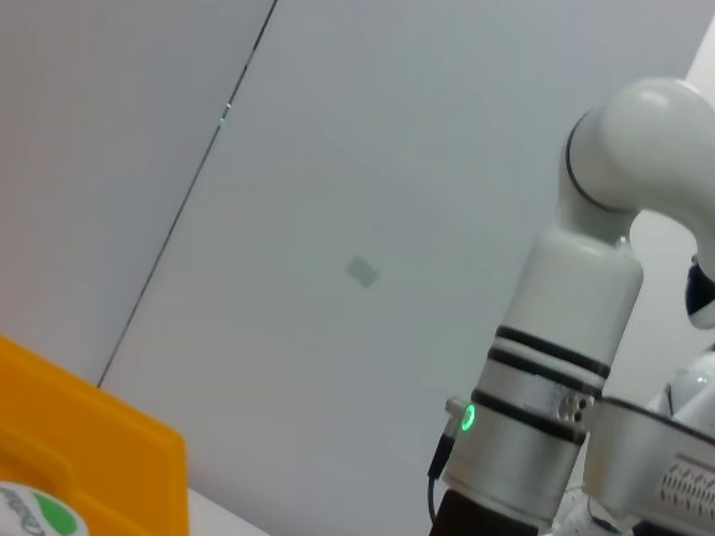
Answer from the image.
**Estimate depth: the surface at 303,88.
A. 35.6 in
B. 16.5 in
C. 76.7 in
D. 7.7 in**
A

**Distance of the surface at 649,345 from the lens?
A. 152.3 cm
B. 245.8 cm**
B

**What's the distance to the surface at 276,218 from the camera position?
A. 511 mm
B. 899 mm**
B

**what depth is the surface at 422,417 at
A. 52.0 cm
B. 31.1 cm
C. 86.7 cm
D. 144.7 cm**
C

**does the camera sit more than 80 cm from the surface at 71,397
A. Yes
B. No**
B

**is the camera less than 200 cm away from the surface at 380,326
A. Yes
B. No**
A

